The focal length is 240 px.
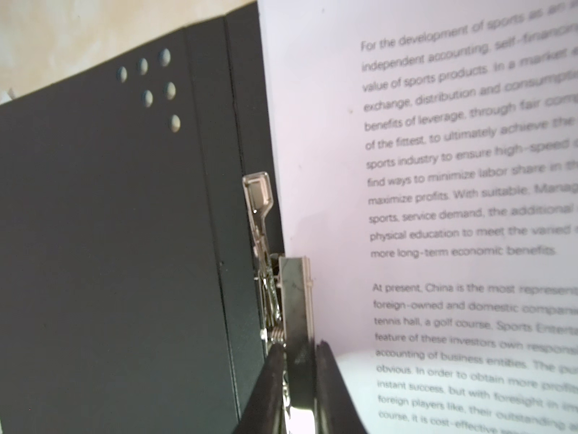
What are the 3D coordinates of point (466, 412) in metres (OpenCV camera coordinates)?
(0.069, 0.071, 0.092)

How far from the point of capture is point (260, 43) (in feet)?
0.347

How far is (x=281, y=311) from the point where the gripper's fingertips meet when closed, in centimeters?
2.1

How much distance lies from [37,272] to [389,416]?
23.2cm

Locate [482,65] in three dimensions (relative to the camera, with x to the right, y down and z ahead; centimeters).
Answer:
(6.6, -4.9, 8.1)

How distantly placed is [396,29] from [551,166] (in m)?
0.069

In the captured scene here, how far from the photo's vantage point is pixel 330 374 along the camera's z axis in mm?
74

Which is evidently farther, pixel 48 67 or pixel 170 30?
pixel 48 67

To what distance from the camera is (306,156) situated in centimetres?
10.4

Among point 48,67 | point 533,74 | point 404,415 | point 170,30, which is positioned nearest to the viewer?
point 533,74

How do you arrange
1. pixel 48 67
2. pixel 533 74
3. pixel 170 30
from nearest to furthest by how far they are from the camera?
pixel 533 74 → pixel 170 30 → pixel 48 67

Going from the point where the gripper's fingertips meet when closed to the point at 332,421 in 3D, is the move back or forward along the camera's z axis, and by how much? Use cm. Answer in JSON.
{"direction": "back", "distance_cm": 3.5}

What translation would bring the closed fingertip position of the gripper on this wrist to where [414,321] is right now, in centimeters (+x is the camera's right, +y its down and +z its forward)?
(4.8, -1.2, 0.1)

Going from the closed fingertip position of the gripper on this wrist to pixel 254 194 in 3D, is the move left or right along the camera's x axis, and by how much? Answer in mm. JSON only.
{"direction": "left", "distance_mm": 18}

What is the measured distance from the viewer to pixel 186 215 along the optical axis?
0.127 metres

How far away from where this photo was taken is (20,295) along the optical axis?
185 mm

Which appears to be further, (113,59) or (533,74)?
(113,59)

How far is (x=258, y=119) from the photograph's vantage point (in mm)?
109

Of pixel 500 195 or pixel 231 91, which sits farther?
pixel 231 91

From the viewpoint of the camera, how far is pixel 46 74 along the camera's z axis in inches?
6.11

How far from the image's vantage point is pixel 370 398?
0.336 ft

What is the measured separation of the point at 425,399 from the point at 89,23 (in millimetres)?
241

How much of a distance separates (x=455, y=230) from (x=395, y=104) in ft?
0.162

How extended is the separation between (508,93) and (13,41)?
271 millimetres

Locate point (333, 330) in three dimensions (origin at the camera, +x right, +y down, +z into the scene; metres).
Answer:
(0.020, 0.046, 0.105)

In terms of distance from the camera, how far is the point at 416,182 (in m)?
0.091

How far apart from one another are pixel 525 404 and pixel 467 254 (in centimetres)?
5.5
